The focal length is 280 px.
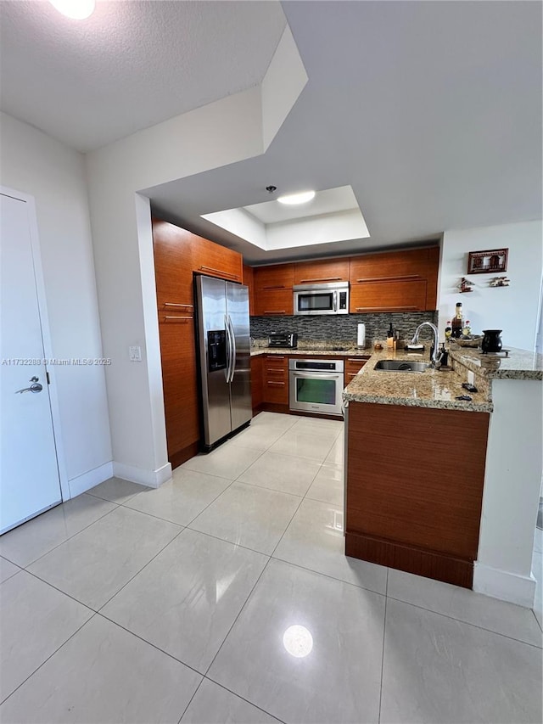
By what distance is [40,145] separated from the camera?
190 cm

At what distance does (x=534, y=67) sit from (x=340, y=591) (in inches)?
92.1

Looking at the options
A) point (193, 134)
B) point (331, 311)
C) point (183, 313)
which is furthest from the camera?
point (331, 311)

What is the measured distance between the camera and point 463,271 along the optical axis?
2.99 m

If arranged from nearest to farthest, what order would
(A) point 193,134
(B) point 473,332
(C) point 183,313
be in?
1. (A) point 193,134
2. (C) point 183,313
3. (B) point 473,332

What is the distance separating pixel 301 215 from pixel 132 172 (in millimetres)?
2001

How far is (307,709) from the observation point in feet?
3.10

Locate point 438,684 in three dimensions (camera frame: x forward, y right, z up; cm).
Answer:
(100, 59, -114)

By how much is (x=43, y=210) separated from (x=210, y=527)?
2408 millimetres

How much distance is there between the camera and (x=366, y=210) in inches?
97.5

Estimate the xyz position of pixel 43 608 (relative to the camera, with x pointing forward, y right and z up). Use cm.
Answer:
(132, -106, -114)

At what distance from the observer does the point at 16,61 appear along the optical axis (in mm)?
1390

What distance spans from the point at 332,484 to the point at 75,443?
2.03 metres

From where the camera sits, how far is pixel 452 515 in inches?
54.2

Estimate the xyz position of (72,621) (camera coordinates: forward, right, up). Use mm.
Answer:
(1251, -879, -1147)

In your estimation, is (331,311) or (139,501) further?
(331,311)

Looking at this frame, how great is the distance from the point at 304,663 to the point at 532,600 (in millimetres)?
1074

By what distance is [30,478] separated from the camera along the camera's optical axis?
193 centimetres

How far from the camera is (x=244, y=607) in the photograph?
1296mm

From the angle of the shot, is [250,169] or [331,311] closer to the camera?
[250,169]

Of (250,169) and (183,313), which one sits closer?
(250,169)

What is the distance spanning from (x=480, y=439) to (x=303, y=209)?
9.52 feet

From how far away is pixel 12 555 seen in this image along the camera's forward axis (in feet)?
5.37
